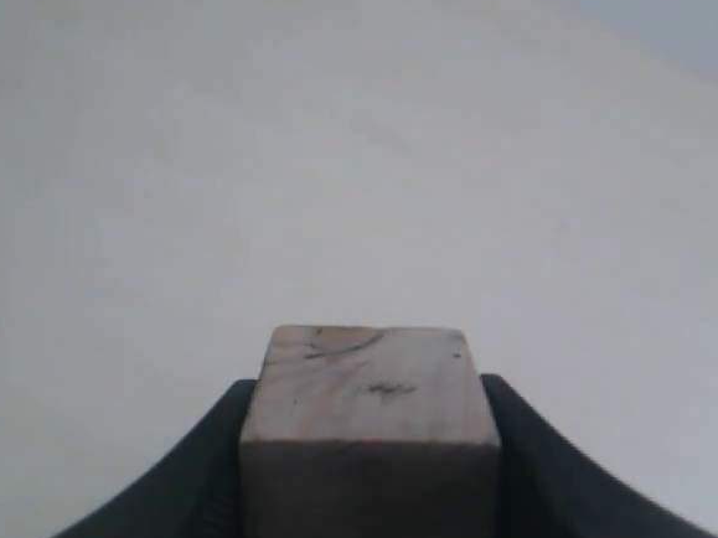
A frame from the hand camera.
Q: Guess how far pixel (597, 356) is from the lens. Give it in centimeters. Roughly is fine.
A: approximately 35 centimetres
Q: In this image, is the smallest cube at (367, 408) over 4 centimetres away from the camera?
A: yes
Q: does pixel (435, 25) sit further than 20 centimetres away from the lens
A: yes
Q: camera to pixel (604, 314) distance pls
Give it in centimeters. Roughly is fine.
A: approximately 35 centimetres
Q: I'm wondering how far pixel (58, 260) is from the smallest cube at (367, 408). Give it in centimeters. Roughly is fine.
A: approximately 25 centimetres
